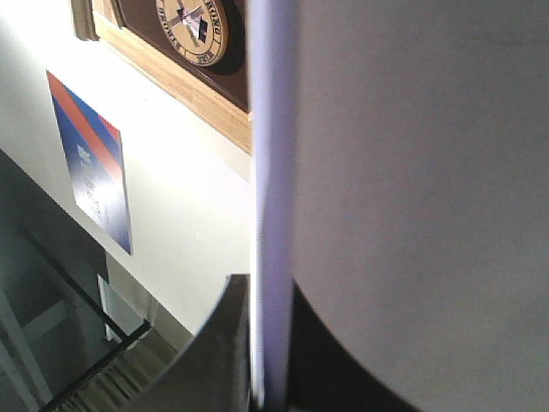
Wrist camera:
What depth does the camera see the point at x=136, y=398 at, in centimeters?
6.7
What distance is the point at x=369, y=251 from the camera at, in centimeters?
65.4
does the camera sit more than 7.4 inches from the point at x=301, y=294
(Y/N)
N
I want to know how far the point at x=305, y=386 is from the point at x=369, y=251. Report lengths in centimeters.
59.5
